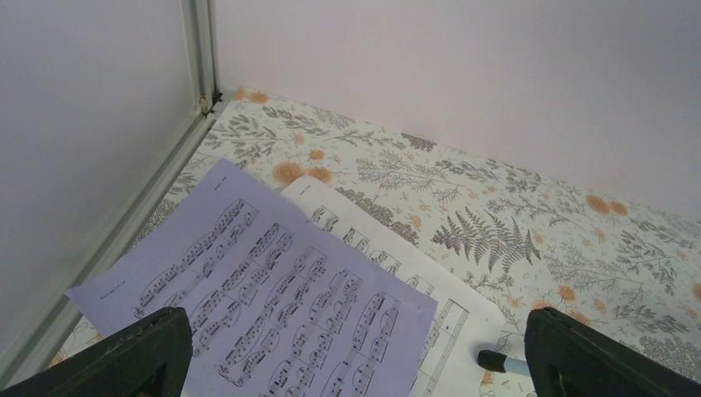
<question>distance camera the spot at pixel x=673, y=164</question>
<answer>53 centimetres</answer>
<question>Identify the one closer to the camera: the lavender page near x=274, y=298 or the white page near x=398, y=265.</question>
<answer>the lavender page</answer>
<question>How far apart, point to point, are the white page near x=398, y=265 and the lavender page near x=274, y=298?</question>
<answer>15 centimetres</answer>
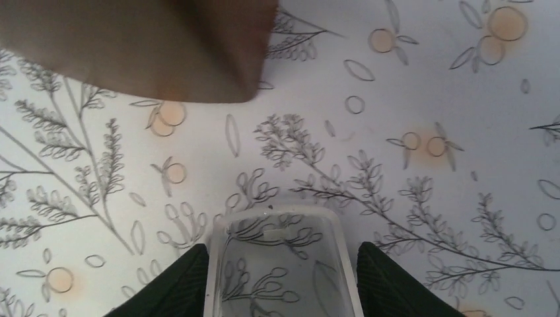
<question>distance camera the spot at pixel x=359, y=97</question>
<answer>9 centimetres</answer>
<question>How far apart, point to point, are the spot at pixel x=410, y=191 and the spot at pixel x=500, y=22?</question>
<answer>6 centimetres</answer>
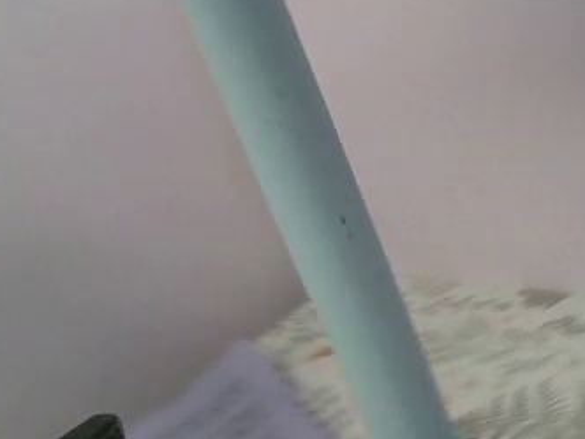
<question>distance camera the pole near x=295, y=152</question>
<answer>15 centimetres</answer>
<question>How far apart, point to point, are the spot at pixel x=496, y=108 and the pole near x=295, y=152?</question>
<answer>54 centimetres</answer>
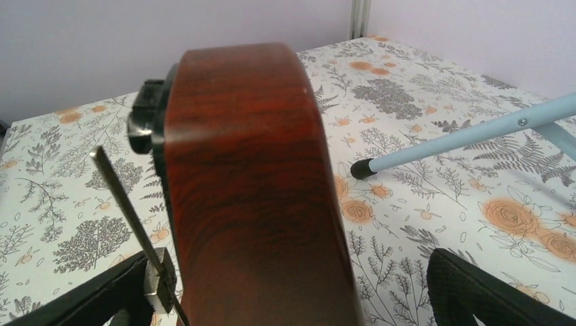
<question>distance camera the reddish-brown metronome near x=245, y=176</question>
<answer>5 centimetres</answer>
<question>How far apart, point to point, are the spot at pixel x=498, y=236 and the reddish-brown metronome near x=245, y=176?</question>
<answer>29 centimetres</answer>
